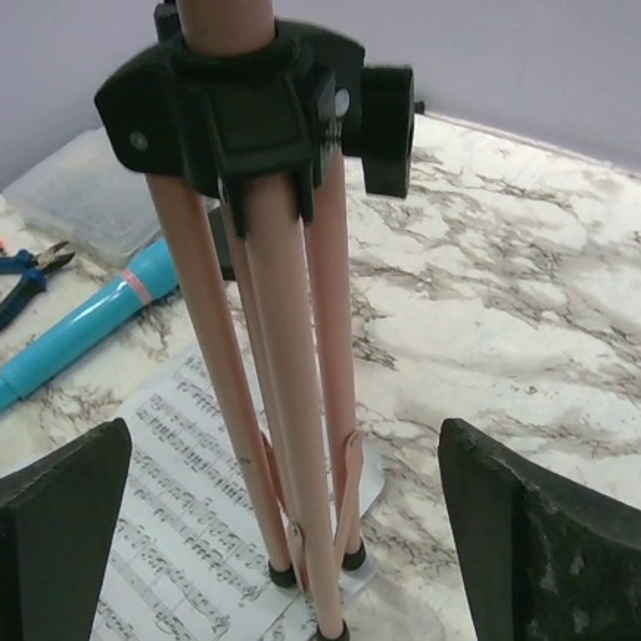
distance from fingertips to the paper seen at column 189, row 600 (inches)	10.5
